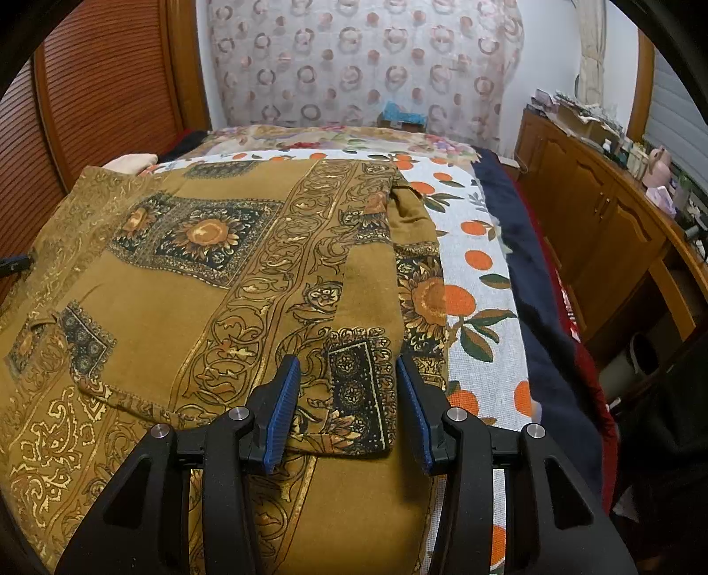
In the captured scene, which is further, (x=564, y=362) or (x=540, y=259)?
(x=540, y=259)

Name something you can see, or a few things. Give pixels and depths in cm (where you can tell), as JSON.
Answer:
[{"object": "mustard-brown shirt", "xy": [186, 309], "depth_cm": 13.7}, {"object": "reddish slatted wooden panel", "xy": [101, 84]}, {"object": "sleeve", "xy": [376, 274], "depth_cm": 13.9}, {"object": "pale curtain", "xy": [354, 62], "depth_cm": 137.4}, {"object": "wooden cabinets", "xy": [588, 212]}]

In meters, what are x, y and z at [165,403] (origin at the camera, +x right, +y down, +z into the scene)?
(-0.088, 0.053, 0.104)

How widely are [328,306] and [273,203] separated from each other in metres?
0.111

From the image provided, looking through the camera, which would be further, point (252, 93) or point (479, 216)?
point (252, 93)

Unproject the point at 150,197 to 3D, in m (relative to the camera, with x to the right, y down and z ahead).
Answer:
(-0.210, -0.104, 0.224)

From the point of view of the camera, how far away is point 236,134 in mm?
1135

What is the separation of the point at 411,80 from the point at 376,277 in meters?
1.979

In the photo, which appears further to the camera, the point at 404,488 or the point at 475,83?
the point at 475,83

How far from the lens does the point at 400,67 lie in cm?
135.6

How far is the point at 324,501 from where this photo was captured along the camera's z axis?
0.267ft

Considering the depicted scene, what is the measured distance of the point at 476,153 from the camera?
1032 mm

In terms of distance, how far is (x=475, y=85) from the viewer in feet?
4.236

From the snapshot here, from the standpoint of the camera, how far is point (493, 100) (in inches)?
52.31

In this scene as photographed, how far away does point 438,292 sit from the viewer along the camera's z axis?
148 millimetres

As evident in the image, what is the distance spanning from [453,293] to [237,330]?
0.409 feet

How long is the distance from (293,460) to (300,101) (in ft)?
7.161

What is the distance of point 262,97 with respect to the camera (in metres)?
1.638
